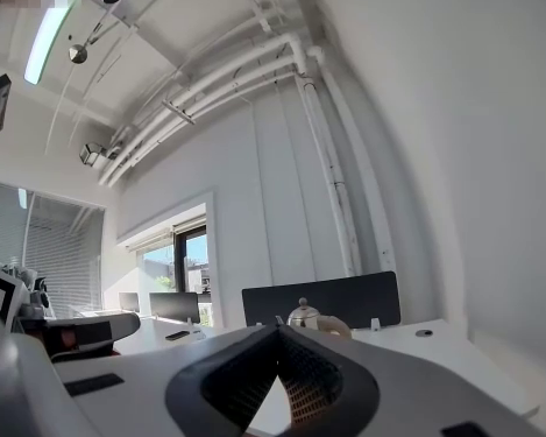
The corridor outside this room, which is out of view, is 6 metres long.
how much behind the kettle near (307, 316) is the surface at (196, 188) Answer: 1.25m
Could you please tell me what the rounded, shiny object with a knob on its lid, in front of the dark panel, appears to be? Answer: It appears to be a metal kettle or teapot.
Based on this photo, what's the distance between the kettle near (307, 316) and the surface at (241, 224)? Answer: 1.01m
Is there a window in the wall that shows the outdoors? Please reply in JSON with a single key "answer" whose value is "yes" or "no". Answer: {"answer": "yes"}
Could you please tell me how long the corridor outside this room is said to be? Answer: The corridor is said to be 6 metres long.
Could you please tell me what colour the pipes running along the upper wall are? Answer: The pipes are white.
